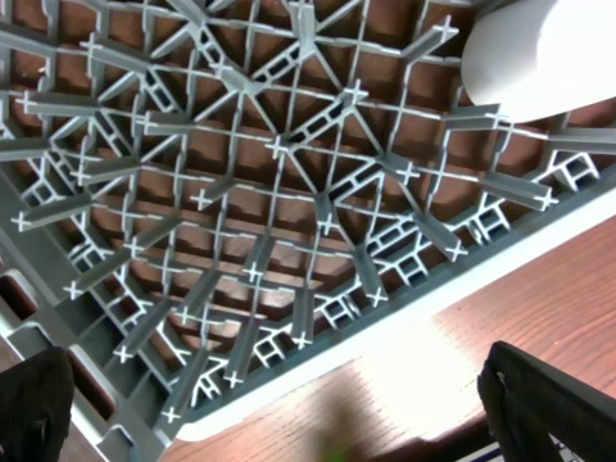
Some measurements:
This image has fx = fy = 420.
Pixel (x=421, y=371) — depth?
36.7 centimeters
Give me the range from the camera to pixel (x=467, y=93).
29.7 centimeters
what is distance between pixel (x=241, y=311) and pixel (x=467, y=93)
24.1 centimeters
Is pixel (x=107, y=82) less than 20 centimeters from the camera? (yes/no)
no
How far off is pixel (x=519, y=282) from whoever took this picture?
34.8 centimeters
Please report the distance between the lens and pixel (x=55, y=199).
32.0 centimeters
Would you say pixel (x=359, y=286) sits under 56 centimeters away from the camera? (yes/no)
yes
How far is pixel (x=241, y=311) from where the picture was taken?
35.4 centimeters
